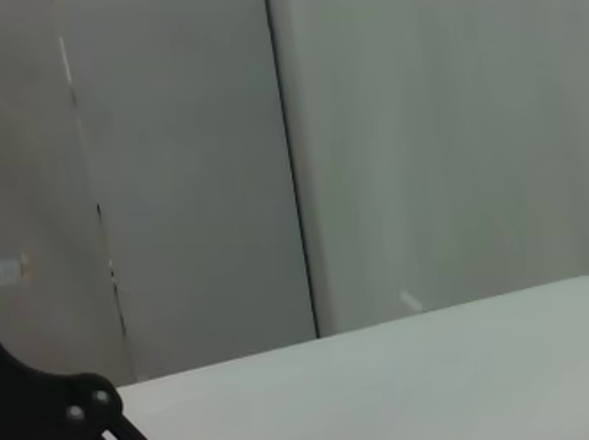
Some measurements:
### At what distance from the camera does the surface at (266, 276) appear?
231.8 cm

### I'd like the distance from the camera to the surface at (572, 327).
71.1 cm

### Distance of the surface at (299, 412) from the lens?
64.3 cm

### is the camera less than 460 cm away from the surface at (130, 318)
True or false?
true

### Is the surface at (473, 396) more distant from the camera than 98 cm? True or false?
false

